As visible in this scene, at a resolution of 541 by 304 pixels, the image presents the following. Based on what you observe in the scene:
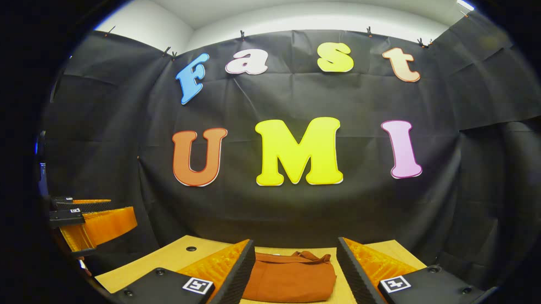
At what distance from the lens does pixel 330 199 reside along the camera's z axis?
64.4cm

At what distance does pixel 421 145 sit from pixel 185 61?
53.87 inches

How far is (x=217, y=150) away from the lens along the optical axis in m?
0.76

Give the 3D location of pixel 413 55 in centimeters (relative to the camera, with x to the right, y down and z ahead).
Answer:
(80.7, -70.3, 62.7)

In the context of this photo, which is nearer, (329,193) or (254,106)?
(329,193)

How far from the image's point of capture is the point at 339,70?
0.73 meters

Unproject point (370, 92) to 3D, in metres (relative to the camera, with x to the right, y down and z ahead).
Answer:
(0.455, -0.334, 0.692)

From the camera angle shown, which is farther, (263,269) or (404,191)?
(404,191)

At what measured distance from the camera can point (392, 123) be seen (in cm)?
64.0

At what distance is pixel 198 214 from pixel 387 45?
1.49 m

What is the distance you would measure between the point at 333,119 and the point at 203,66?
0.76 metres

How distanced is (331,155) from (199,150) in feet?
1.90

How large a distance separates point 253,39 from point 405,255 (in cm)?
142.2

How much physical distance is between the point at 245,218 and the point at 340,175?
1.491 feet

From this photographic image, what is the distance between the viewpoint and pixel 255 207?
2.315ft

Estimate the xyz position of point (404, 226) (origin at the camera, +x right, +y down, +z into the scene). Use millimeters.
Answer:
(617, 391, 573)

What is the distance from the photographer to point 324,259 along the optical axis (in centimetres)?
52.4

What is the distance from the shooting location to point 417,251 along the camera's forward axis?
52.9cm

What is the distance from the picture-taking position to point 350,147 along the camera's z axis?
658 millimetres

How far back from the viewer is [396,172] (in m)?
0.60

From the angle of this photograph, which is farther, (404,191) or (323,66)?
(323,66)
